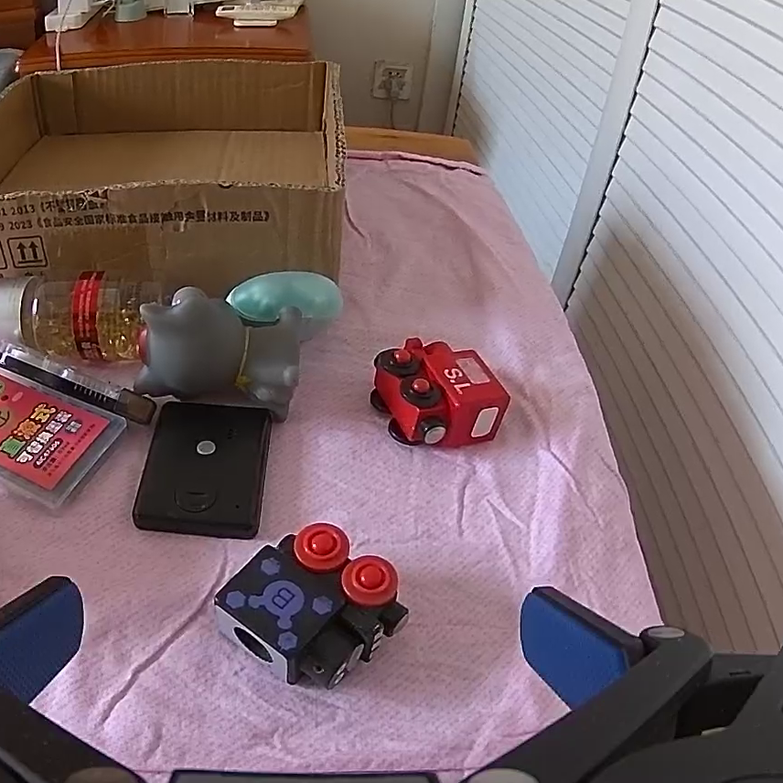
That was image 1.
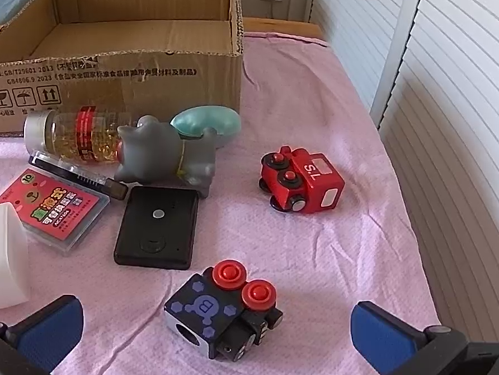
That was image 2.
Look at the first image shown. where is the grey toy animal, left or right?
left
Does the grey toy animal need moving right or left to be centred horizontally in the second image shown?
right
